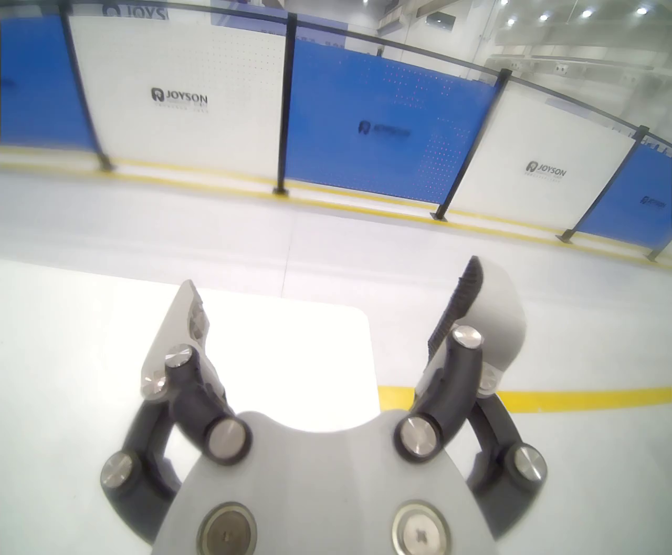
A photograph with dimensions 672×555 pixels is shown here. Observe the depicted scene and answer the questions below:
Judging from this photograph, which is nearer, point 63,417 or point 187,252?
point 63,417

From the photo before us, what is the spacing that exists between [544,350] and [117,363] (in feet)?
5.827

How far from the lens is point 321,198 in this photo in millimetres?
2087

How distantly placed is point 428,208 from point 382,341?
1.525 metres

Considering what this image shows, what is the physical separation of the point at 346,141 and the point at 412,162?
0.562 metres

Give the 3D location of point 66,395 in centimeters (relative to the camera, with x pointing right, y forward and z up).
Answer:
(-34.4, 29.9, -16.9)

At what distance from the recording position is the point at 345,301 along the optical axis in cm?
134.9

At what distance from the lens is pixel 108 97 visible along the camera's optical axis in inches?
65.67

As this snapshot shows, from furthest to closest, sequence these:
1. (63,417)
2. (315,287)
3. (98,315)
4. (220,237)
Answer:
1. (220,237)
2. (315,287)
3. (98,315)
4. (63,417)

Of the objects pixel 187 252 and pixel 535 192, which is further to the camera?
pixel 535 192

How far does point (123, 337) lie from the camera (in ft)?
1.219

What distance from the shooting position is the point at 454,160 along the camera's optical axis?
1989mm

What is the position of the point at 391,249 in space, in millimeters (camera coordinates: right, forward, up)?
(416, 1759, 112)

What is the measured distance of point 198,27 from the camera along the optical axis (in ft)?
4.714

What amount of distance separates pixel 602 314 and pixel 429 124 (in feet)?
5.895

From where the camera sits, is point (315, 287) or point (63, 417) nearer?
point (63, 417)

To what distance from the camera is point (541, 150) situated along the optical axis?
1.933 m

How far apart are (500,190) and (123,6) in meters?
3.000

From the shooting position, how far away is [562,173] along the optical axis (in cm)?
205.0

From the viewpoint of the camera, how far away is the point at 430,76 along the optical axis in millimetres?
1628

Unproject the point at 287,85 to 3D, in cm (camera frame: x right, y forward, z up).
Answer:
(-29.9, 165.9, 120.7)

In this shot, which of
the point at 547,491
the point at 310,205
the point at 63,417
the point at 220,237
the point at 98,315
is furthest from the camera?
the point at 310,205

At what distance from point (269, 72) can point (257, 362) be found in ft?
6.217
